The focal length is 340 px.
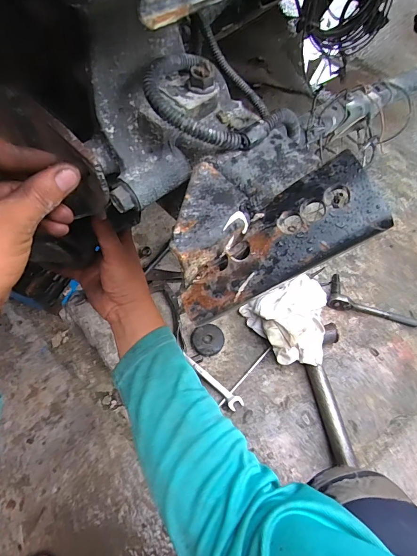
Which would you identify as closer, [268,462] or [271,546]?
[271,546]

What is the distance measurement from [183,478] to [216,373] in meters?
0.357

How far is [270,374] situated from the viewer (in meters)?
0.674

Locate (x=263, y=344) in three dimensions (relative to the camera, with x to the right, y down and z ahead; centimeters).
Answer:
(11.1, 13.4, 69.5)

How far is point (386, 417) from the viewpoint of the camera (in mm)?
645

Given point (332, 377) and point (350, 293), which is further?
point (350, 293)

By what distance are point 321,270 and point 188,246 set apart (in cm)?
63.0

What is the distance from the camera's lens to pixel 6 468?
1.979 ft

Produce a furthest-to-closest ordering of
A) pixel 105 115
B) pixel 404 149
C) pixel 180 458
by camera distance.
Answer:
pixel 404 149, pixel 180 458, pixel 105 115

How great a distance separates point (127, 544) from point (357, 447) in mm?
426

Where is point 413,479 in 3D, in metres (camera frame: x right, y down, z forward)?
(0.378, 0.372, 0.635)

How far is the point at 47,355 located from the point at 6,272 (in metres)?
0.534

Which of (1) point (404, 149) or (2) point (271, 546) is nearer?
(2) point (271, 546)

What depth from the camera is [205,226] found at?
0.220 m

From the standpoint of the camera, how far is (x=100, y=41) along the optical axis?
206 millimetres

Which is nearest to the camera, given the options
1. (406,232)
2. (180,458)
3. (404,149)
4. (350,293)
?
(180,458)

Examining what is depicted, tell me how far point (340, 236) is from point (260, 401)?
515 millimetres

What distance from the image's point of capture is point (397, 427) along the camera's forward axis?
2.174 ft

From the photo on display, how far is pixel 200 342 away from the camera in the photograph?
0.694 metres

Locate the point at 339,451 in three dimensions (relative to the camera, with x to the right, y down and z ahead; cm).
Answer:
(22.4, 29.7, 58.8)

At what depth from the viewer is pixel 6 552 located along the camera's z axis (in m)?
0.551

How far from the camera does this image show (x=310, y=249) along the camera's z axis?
206mm

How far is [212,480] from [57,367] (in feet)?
1.599
